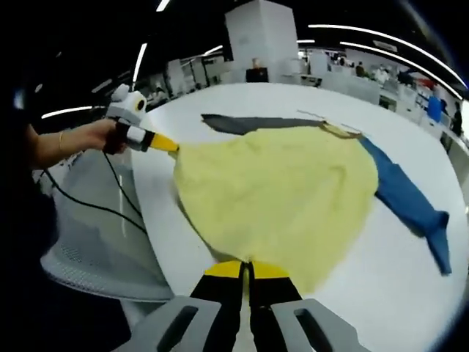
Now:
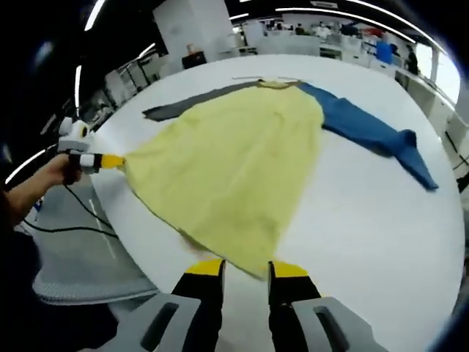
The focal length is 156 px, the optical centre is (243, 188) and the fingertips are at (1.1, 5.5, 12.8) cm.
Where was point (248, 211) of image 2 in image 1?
[296, 259]
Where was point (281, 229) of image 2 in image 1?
[320, 282]
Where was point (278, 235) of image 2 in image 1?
[316, 287]
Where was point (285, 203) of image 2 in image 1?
[329, 260]
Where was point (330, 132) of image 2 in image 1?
[378, 199]
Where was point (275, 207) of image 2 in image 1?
[320, 262]
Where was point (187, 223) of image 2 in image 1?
[233, 252]
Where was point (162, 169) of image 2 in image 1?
[214, 184]
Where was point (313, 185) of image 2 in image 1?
[354, 250]
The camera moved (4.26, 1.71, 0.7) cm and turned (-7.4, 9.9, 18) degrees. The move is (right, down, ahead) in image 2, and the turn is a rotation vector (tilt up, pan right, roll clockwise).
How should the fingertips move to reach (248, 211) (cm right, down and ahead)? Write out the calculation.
Match in image 1: (296, 259)
Lens distortion: too large to triangulate
Depth by eye ~ 16.3 cm
Right of the camera = (x - centre x) * depth / focal length = (248 - 243) * 16.3 / 156 = 0.5 cm
Down from the camera = (y - centre y) * depth / focal length = (211 - 188) * 16.3 / 156 = 2.4 cm
Offset = (right, down, depth) - fingertips = (0.5, 2.4, 16.3) - (1.1, 5.5, 12.8) = (-0.6, -3.1, 3.5) cm
Between the fingers? no
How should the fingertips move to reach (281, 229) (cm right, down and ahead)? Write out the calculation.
Match in image 1: (320, 282)
Lens distortion: too large to triangulate
Depth by eye ~ 14.4 cm
Right of the camera ~ 3.7 cm
Down from the camera ~ 4.0 cm
Offset = (right, down, depth) - fingertips = (3.7, 4.0, 14.4) - (1.1, 5.5, 12.8) = (2.6, -1.5, 1.6) cm
Between the fingers? no
